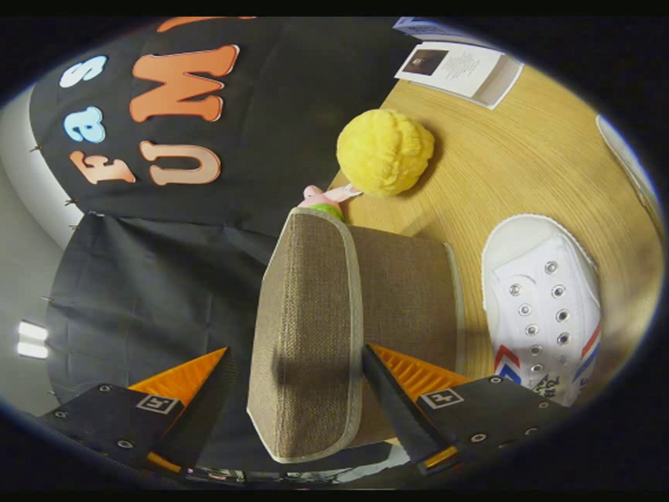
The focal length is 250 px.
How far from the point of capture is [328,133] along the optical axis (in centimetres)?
69.9

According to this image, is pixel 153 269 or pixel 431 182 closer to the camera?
pixel 431 182

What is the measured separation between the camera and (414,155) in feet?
0.91

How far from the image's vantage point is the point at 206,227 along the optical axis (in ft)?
3.68

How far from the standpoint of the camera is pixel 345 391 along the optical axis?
12.7 cm

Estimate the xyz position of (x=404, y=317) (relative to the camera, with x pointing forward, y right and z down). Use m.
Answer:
(0.178, 0.053, 0.055)

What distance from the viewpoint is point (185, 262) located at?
1.01 m

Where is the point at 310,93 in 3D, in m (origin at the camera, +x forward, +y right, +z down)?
(0.565, -0.045, -0.494)

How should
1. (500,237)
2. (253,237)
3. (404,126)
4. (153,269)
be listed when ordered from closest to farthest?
(500,237), (404,126), (153,269), (253,237)

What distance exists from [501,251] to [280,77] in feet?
2.23

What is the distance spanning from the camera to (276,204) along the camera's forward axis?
1031mm

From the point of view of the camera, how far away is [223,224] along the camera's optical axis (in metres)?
1.13

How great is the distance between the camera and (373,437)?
0.12 metres

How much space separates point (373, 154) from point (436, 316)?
0.22 metres

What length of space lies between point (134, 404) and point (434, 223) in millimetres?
300

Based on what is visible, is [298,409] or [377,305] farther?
[377,305]

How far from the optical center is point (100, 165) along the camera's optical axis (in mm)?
651

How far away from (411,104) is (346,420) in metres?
0.50

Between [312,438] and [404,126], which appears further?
[404,126]

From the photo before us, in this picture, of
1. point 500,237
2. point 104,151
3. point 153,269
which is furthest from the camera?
point 153,269

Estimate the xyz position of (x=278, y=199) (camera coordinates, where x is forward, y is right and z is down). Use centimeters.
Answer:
(100.1, -22.3, -24.2)

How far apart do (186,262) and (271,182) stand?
57.4 cm

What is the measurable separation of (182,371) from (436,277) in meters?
0.20
